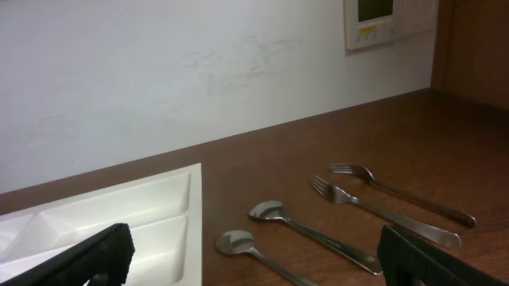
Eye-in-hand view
Input: How far is the fork seen at [446, 238] displaced vertically from the end effector's aim, in the end effector frame? Reply in plain English.
Output: Aligning the fingers with the fork seen at [446, 238], as seen in the wrist camera, takes a vertical move of 13.8 centimeters down.
Input: Side offset from my fingertips to the fork seen at [446, 238]? Reply in plain English.
Output: The horizontal offset in the image from the tool tip to the fork seen at [446, 238] is 20.9 centimeters right.
Input: Robot, how far forward along the gripper's axis is the fork seen at [446, 238] from your fingertips? Reply in plain English.
Output: Looking down the gripper's axis, the fingertips are behind the fork seen at [446, 238] by 13.7 centimeters.
